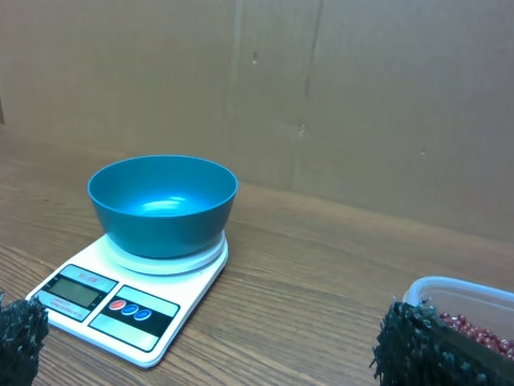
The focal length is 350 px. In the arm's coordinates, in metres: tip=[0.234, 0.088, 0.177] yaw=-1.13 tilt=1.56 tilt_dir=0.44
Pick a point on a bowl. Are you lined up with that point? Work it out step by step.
Bowl: pixel (161, 194)
Where the gripper would land if lowered straight down: below the picture
Error right in the picture: about -0.071 m
Error up in the picture: about 0.353 m
Picture right, in the arm's axes = (cos(yaw), sin(yaw)) = (cos(-1.13), sin(-1.13)) = (0.427, -0.904)
Picture up, in the arm's axes = (-sin(yaw), cos(yaw)) = (0.904, 0.427)
Move = error right * picture right + error up * picture up = -0.071 * (0.427, -0.904) + 0.353 * (0.904, 0.427) = (0.289, 0.215) m
Goal = tip + move = (0.234, 0.088) + (0.289, 0.215) = (0.523, 0.303) m
Distance to move = sqrt(0.289^2 + 0.215^2) = 0.360 m
Lined up (within 0.02 m)? 0.360 >= 0.02, so no
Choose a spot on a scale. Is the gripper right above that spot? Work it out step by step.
Scale: pixel (120, 298)
Where the gripper would land if lowered straight down: below the picture
Error right in the picture: about -0.085 m
Error up in the picture: about 0.190 m
Picture right, in the arm's axes = (cos(yaw), sin(yaw)) = (cos(-1.13), sin(-1.13)) = (0.427, -0.904)
Picture up, in the arm's axes = (-sin(yaw), cos(yaw)) = (0.904, 0.427)
Move = error right * picture right + error up * picture up = -0.085 * (0.427, -0.904) + 0.190 * (0.904, 0.427) = (0.135, 0.158) m
Goal = tip + move = (0.234, 0.088) + (0.135, 0.158) = (0.369, 0.246) m
Distance to move = sqrt(0.135^2 + 0.158^2) = 0.208 m
Lined up (within 0.02 m)? 0.208 >= 0.02, so no
